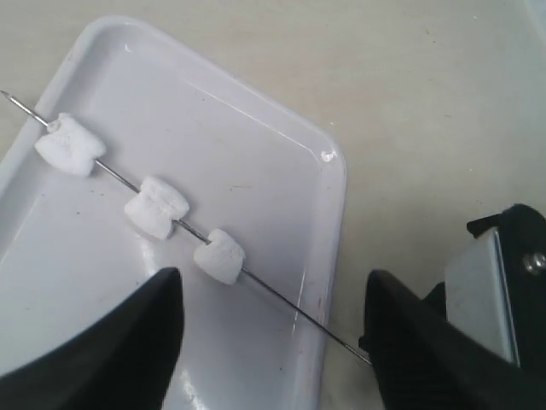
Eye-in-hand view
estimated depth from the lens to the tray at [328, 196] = 29.8 centimeters.
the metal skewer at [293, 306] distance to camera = 25.6 centimeters.
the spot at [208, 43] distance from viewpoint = 28.6 centimeters.
